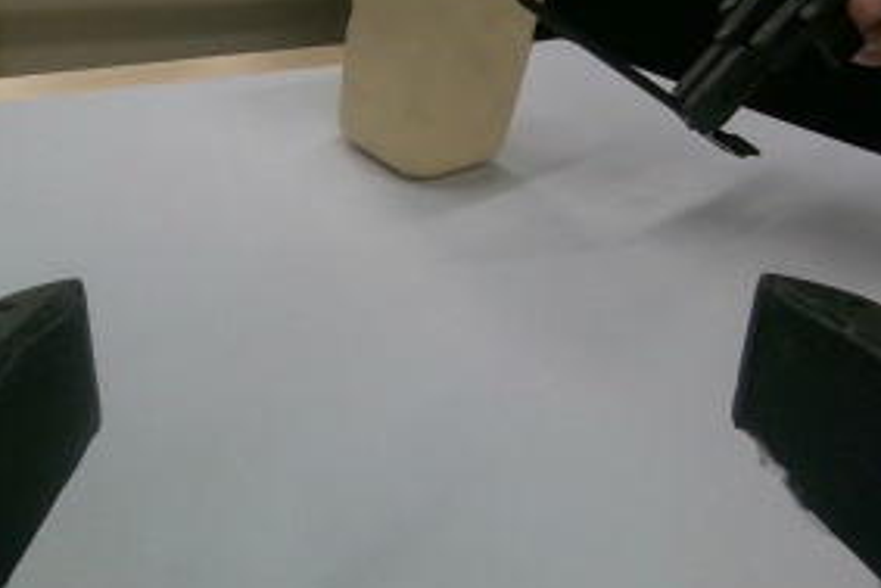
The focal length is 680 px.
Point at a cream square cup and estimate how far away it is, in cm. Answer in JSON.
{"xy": [437, 45], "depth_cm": 33.5}
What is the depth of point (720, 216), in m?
0.397
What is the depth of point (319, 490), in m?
0.201
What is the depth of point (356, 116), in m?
0.389
